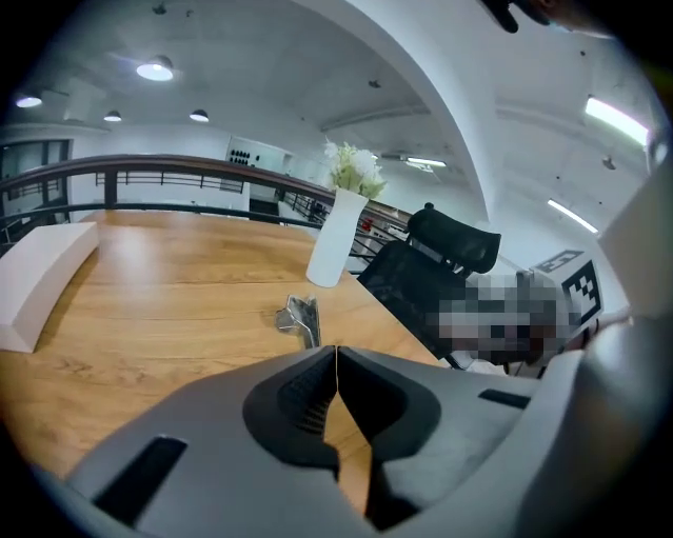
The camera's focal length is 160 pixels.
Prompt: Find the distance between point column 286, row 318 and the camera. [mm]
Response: I'd say 254 millimetres.

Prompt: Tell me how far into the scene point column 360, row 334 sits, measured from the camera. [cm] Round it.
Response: I'd say 30 centimetres.

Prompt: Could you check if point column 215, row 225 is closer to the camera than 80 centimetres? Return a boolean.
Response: True

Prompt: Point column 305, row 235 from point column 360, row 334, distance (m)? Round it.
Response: It comes to 0.56 metres.

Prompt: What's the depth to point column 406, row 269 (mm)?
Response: Maybe 630 millimetres.

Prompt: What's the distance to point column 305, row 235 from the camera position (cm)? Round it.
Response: That's 74 centimetres.

